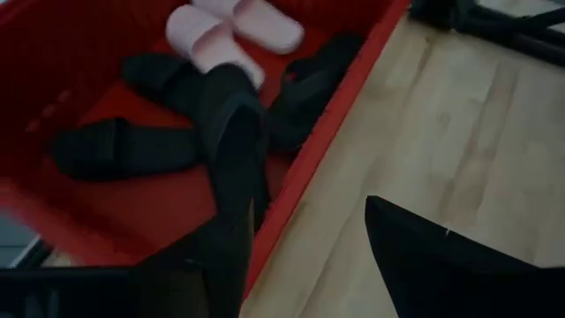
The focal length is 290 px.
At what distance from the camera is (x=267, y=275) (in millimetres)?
446

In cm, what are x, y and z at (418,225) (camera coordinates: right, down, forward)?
(3.7, 1.8, 7.8)

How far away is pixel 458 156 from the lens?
0.525m

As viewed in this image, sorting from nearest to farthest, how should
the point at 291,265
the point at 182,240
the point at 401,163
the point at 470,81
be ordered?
the point at 182,240 → the point at 291,265 → the point at 401,163 → the point at 470,81

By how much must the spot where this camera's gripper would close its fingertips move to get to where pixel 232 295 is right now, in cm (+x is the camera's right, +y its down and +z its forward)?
(-2.5, 1.8, -3.0)

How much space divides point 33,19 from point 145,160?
241 millimetres

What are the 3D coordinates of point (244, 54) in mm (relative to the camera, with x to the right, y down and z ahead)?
(-79, -212, 561)

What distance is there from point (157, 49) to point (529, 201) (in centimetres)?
76.5

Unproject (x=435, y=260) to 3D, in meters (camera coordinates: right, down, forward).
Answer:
(0.034, 0.022, 0.064)

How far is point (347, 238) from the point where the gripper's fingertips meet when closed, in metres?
0.386

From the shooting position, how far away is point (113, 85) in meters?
0.561

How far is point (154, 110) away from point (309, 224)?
1.175ft

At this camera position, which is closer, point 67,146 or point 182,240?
point 182,240

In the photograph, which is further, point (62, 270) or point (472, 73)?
point (472, 73)

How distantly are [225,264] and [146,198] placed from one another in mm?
462

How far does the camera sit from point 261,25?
0.587 m

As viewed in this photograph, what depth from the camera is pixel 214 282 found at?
0.209 ft

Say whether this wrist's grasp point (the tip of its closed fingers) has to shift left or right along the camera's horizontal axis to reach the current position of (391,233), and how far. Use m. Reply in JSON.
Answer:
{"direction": "right", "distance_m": 0.022}

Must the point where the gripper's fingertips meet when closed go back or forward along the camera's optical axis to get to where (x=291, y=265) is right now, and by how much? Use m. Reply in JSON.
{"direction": "forward", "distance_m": 0.342}

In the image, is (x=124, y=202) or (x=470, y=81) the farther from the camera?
(x=470, y=81)

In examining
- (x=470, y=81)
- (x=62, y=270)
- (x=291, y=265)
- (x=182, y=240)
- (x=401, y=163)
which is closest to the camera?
(x=62, y=270)

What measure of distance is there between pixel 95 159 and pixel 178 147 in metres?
0.129

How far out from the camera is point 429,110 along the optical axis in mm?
563

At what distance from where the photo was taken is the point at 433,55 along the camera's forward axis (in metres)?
0.619

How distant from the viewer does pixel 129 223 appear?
1.513 ft

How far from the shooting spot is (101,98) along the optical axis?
54.9 centimetres

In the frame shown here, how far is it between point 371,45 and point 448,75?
0.333 metres
